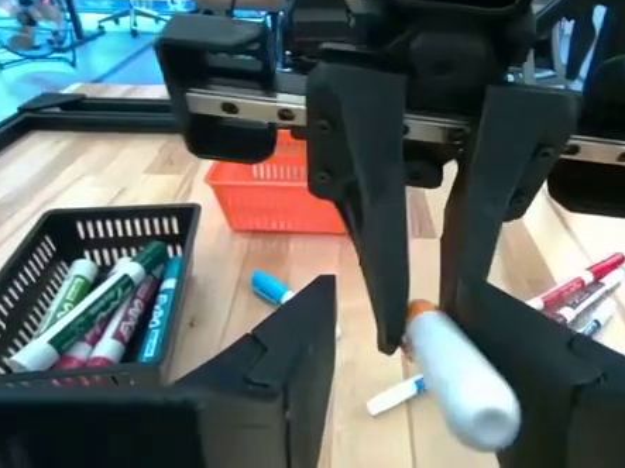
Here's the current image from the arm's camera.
- Are my finger tips less than 500 mm off from the black bin at <103, 234>? Write 1 for yes and 0 for no.
- 1
